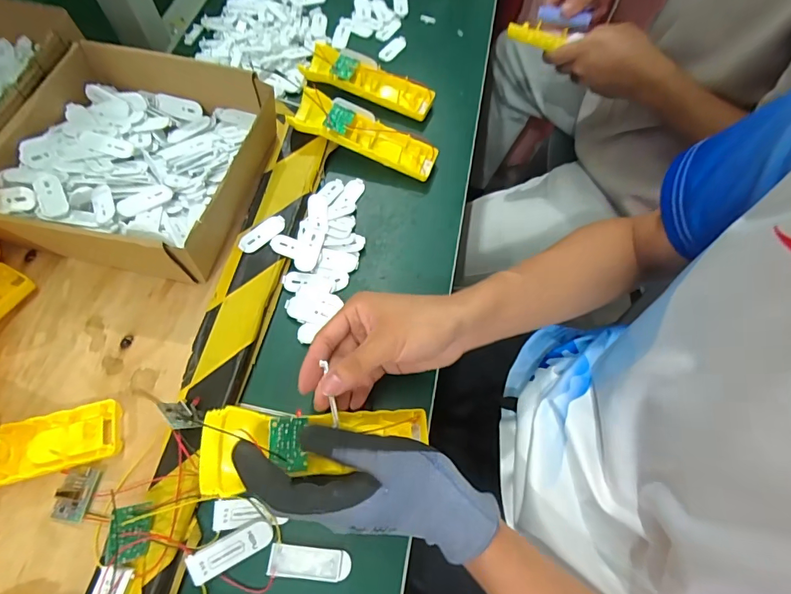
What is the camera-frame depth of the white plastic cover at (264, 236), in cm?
41.1
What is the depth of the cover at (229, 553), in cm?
30.3
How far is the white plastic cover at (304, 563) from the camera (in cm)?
30.8
